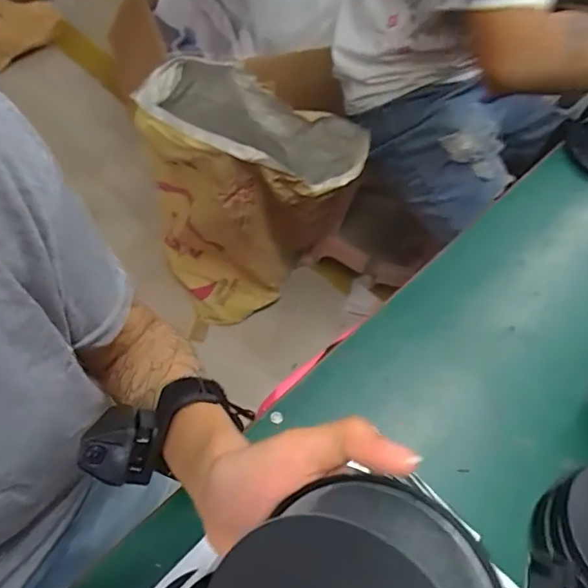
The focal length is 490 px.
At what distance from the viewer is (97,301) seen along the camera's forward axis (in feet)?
1.069

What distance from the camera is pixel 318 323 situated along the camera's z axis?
4.309 ft

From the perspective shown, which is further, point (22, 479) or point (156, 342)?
point (156, 342)

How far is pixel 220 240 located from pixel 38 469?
80.8 centimetres

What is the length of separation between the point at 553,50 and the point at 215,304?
0.897m

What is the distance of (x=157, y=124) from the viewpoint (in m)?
0.835

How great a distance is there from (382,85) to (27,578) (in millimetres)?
823

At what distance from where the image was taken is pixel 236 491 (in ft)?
0.694

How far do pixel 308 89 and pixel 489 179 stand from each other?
534 mm

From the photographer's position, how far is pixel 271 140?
982 mm

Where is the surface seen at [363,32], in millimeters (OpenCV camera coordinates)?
(115, -436, 836)

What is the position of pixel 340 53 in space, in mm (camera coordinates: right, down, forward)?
(78, -411, 854)

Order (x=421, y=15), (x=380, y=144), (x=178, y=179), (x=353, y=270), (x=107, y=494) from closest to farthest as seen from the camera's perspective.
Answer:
1. (x=107, y=494)
2. (x=421, y=15)
3. (x=380, y=144)
4. (x=178, y=179)
5. (x=353, y=270)

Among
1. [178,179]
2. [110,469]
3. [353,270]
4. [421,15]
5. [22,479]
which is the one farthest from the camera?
[353,270]

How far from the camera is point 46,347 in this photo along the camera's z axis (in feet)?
0.923

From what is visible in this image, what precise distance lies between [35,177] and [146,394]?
167 mm

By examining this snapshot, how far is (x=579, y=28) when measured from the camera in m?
0.583

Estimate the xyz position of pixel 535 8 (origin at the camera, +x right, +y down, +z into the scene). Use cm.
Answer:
(27.2, -32.2, 57.1)

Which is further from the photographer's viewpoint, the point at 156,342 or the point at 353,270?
the point at 353,270

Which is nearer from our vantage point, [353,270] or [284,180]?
[284,180]

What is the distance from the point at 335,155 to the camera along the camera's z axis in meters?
0.927

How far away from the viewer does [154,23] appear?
1.274 meters

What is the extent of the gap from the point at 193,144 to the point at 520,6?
0.502 metres
